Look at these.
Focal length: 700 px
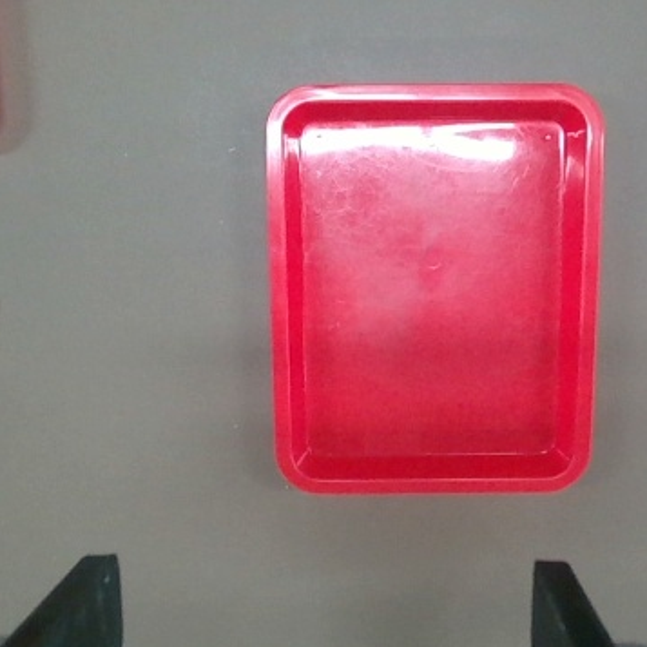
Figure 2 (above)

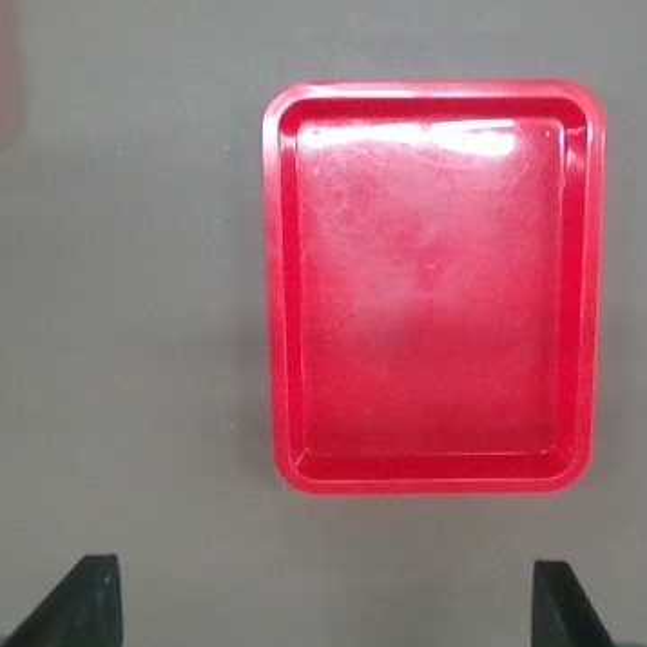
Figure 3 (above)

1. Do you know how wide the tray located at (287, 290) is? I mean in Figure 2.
26.7 centimetres
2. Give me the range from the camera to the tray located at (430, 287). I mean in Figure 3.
58.7 centimetres
